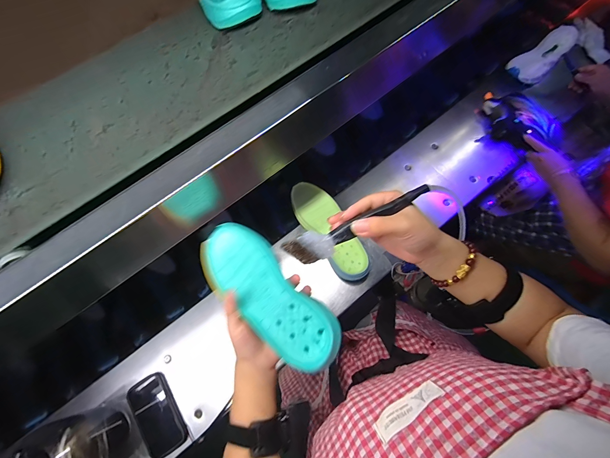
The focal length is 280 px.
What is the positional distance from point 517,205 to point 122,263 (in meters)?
1.107

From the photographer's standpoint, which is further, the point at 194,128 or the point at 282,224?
the point at 282,224

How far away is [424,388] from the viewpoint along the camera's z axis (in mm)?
254

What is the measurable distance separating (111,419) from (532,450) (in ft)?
2.494

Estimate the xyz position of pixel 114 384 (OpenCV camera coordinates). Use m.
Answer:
(-0.427, 0.348, 0.632)

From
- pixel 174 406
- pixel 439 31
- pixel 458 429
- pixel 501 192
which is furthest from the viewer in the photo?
pixel 501 192

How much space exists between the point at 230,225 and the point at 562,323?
0.391 metres

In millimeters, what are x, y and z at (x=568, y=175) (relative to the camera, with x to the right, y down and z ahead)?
(642, -130, 685)

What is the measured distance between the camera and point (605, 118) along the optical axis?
87.0 centimetres

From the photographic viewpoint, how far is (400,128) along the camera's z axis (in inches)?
34.97

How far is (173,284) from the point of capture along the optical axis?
2.526 ft

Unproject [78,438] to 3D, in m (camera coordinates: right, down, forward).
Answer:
(-0.437, 0.405, 0.544)

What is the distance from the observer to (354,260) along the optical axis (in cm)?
67.0

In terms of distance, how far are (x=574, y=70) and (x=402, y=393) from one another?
1.069 meters

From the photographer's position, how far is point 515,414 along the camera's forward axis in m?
0.199

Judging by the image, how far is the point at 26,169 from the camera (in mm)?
333

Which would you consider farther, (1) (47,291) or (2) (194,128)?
(1) (47,291)

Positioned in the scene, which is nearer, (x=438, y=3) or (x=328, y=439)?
(x=328, y=439)

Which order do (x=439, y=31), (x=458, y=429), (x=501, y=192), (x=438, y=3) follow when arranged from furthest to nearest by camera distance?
(x=501, y=192), (x=439, y=31), (x=438, y=3), (x=458, y=429)

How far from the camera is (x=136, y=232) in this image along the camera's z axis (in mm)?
695

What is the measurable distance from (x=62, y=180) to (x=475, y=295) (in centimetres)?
50.1

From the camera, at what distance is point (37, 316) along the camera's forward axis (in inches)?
25.81

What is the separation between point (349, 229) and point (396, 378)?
17.0cm
